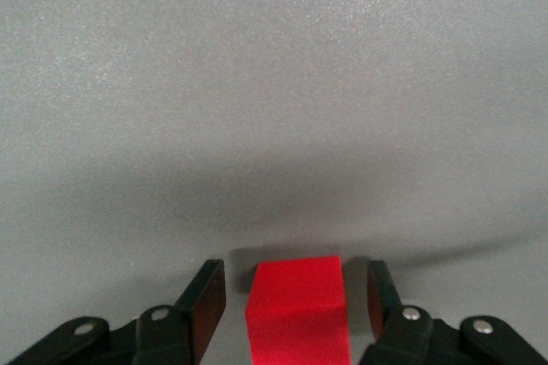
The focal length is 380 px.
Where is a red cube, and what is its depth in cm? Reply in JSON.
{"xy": [297, 317], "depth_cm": 12.7}
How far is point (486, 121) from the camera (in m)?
0.151
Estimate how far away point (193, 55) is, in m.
0.144
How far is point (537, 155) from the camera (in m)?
0.154
